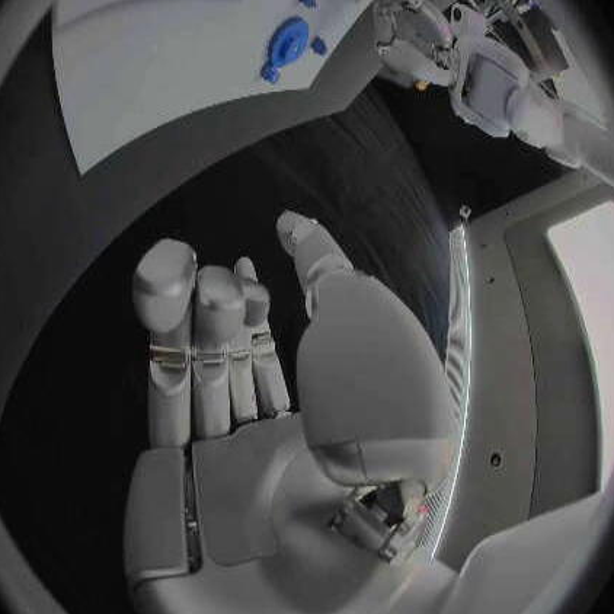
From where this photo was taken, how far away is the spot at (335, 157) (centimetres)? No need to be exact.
The camera is 110 cm from the spot at (335, 157).
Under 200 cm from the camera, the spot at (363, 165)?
Yes.
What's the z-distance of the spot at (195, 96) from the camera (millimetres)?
140 mm, roughly.
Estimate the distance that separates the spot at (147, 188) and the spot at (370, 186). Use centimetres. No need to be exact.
I'd say 141 cm.
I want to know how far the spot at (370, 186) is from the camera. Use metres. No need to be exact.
It's 1.29 m away.
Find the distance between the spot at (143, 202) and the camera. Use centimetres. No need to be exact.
The spot at (143, 202) sits about 20 cm away.
